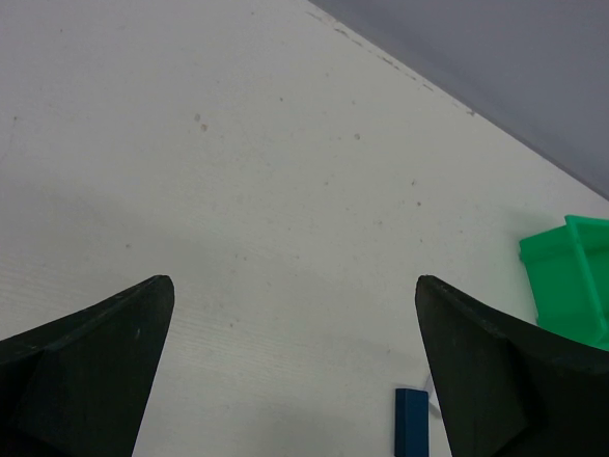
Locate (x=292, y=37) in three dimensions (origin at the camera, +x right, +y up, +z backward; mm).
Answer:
(-15, 223, -478)

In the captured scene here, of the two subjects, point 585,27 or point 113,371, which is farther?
point 585,27

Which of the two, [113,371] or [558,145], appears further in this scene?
[558,145]

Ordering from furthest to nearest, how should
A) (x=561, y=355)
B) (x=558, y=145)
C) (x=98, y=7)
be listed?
(x=558, y=145) > (x=98, y=7) > (x=561, y=355)

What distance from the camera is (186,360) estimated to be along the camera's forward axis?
0.996 feet

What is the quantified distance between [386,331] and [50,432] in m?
0.36

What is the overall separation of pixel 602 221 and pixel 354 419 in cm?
43.5

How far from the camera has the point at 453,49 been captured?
566mm

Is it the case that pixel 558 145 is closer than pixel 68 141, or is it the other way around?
pixel 68 141

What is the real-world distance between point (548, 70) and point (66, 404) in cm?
68.2

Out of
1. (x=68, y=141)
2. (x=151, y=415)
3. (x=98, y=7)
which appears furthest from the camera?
(x=98, y=7)

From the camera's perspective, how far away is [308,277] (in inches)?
14.97

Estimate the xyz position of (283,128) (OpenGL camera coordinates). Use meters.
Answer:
(-0.022, 0.105, -0.427)

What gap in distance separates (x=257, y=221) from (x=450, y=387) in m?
0.28

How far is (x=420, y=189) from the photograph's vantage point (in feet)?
1.64

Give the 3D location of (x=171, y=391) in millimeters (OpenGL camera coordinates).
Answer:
(-97, -118, -291)

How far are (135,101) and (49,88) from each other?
0.06 metres

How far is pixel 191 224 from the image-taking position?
34.3 centimetres

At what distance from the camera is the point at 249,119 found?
16.12 inches

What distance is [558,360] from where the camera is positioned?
6.7 cm

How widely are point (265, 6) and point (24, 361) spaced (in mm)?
490

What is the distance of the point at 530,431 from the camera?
72 mm

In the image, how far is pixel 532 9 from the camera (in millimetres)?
502
